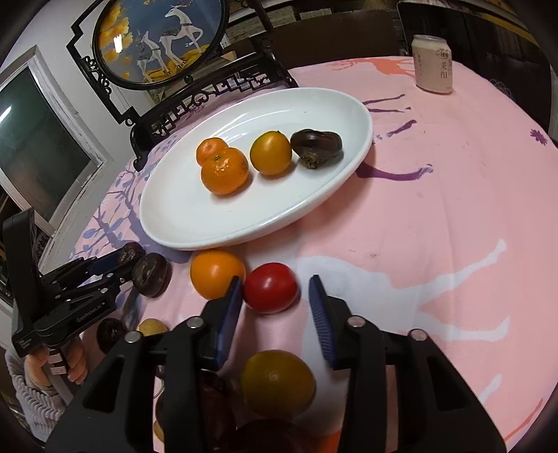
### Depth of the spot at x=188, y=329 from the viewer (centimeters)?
about 7.3 cm

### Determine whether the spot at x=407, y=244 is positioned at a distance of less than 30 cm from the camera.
yes

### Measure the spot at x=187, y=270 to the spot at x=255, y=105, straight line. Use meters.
about 0.247 m

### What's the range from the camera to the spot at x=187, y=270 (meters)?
about 0.171 m

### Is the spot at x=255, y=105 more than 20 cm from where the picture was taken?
yes

